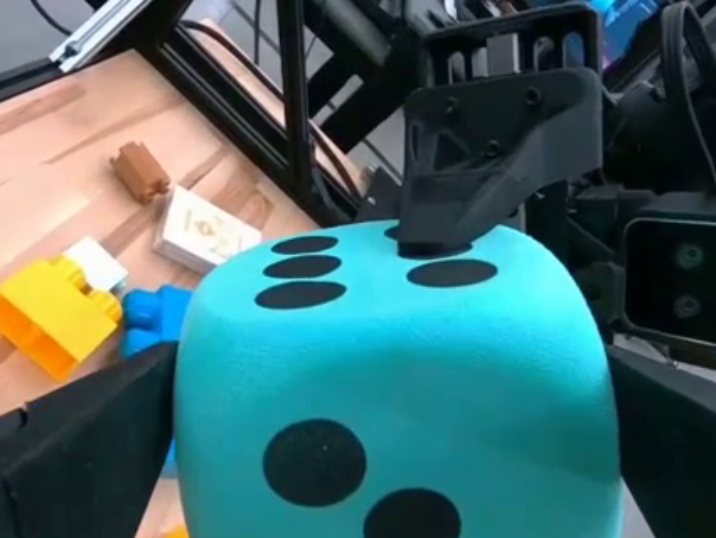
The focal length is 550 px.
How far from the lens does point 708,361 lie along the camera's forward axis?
0.19 meters

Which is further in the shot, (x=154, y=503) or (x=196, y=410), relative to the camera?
(x=154, y=503)

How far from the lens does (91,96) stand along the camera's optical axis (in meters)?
0.48

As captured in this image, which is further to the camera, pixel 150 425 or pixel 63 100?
pixel 63 100

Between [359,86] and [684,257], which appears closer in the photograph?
[684,257]

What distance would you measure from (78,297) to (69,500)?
0.30 m

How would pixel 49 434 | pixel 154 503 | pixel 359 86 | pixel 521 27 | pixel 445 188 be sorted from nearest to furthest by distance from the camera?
pixel 49 434
pixel 445 188
pixel 521 27
pixel 154 503
pixel 359 86

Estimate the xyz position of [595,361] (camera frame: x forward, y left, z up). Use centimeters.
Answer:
(8.9, -3.8, -1.5)

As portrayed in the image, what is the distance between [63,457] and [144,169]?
1.343 feet

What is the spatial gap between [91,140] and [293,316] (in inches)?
17.20

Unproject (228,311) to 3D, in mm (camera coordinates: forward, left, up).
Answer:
(93, 22, -7)

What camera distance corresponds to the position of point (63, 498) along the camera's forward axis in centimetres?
6.8

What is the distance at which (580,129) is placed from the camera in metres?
0.16

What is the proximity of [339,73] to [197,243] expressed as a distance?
686 millimetres

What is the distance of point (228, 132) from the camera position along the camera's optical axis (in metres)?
0.59

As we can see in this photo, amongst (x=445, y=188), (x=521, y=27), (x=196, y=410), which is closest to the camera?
(x=196, y=410)

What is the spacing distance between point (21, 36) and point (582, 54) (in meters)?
1.45

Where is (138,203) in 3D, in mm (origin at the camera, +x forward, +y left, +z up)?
(454, 184, 55)

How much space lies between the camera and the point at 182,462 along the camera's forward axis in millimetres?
89

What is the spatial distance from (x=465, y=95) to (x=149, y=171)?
13.26 inches

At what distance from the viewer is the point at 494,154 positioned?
174mm

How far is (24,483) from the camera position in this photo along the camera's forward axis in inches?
2.38

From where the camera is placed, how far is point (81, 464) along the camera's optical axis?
7.2 cm
